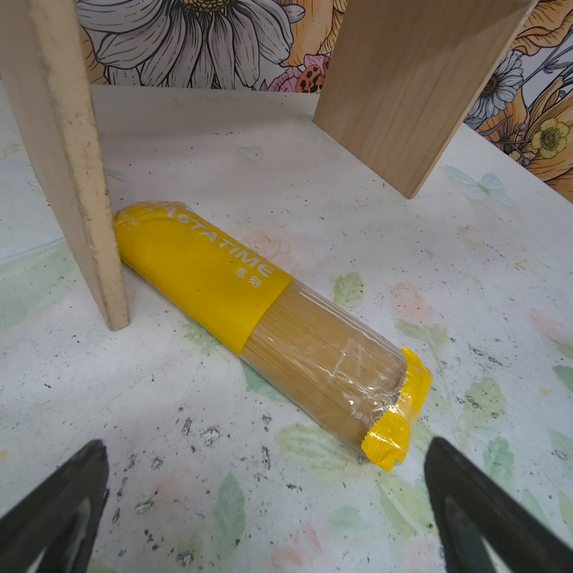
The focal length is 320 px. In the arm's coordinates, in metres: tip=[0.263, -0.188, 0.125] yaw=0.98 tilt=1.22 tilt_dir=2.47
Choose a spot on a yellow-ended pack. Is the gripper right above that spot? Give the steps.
Yellow-ended pack: pixel (357, 383)
Where the gripper would land: (222, 525)
Error right in the picture: about 0.079 m
Error up in the picture: about 0.067 m
Picture right, in the arm's axes = (cos(yaw), sin(yaw)) = (cos(0.98), sin(0.98)) = (0.557, 0.830)
Picture up, in the arm's axes = (-sin(yaw), cos(yaw)) = (-0.830, 0.557)
Move = error right * picture right + error up * picture up = 0.079 * (0.557, 0.830) + 0.067 * (-0.830, 0.557) = (-0.012, 0.103) m
Goal = tip + move = (0.263, -0.188) + (-0.012, 0.103) = (0.251, -0.085) m
Length of the move = sqrt((-0.012)^2 + 0.103^2) = 0.104 m
Lined up (within 0.02 m)? 0.104 >= 0.02, so no
